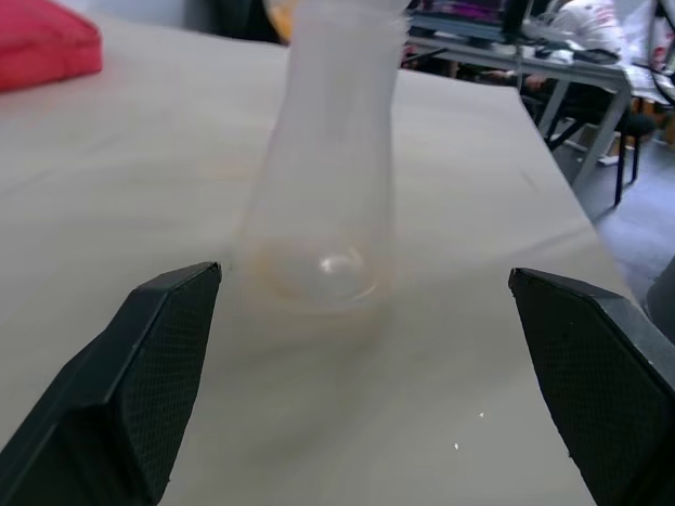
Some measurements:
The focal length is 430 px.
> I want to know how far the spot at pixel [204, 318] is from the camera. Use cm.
9.0 centimeters
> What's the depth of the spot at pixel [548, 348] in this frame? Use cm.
8.6 centimeters
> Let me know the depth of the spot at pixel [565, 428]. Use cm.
7.9 centimeters
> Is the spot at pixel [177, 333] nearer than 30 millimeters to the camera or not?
No
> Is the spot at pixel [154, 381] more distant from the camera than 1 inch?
Yes
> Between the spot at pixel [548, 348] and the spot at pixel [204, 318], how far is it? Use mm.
72 millimeters
